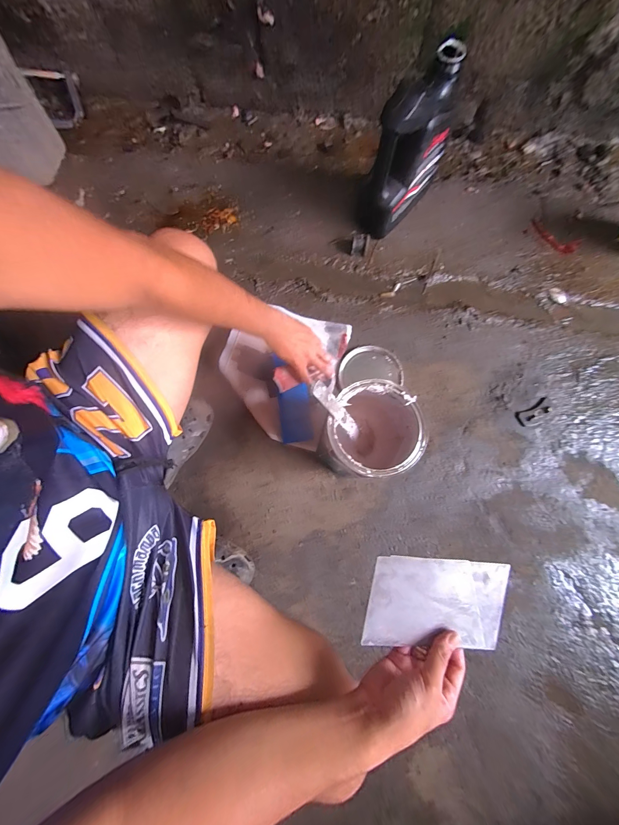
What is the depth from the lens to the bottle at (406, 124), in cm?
66.0
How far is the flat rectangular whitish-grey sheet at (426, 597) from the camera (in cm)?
35.6
